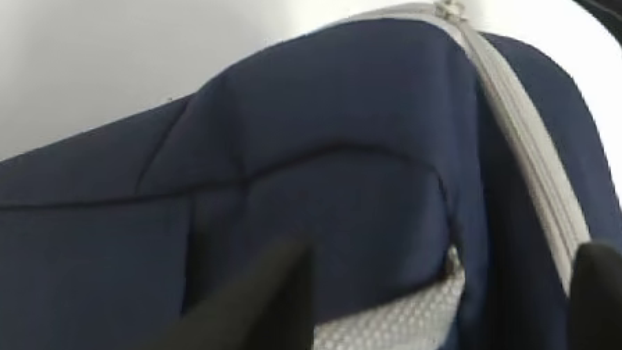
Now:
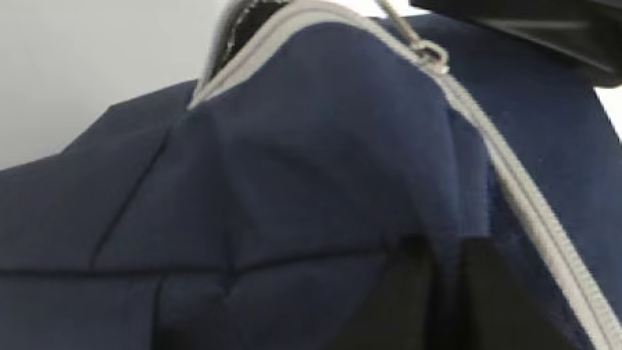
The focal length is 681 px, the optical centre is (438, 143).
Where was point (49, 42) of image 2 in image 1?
[134, 27]
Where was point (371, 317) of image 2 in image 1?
on the gripper
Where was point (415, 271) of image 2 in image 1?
on the gripper
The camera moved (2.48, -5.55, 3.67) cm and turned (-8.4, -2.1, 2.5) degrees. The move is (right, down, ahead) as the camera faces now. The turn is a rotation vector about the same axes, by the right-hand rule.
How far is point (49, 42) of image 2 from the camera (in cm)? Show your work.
Same point in image 1: (134, 27)
Lens distortion: small
Without the rotation = (134, 27) rotated by (8.4, 2.1, -2.5) degrees = (146, -63)
Disparity in y = -63 - 42 = -105 px
Pixels from centre = -63 - 143 = -206 px
Depth = (focal length * move down - pixels from centre * move ahead) / disparity = (681 * (-5.55) - (-206) * 3.67) / (-105) = (-3779.55 - (-756.02)) / (-105) = -3023.53 / (-105) = 28.8 cm
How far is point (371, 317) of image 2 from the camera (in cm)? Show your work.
Same point in image 1: it moves with the camera, so can't triangulate
Estimated depth ≈ 8.8 cm
